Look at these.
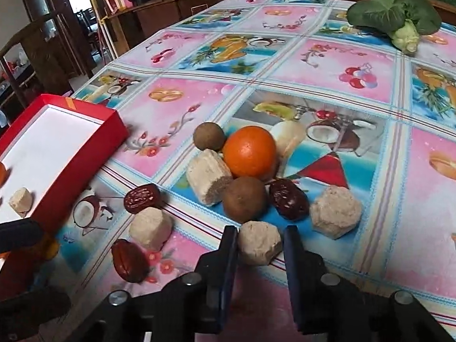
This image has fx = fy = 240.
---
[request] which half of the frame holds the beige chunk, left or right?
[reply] Right.
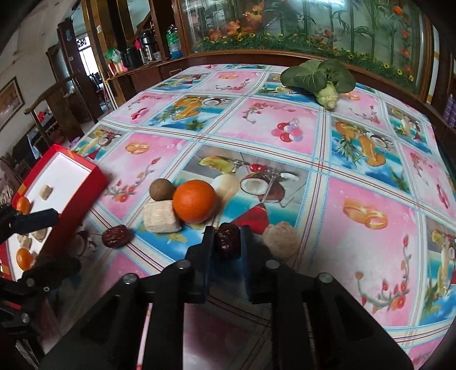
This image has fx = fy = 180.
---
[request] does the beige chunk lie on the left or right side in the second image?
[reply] Left.
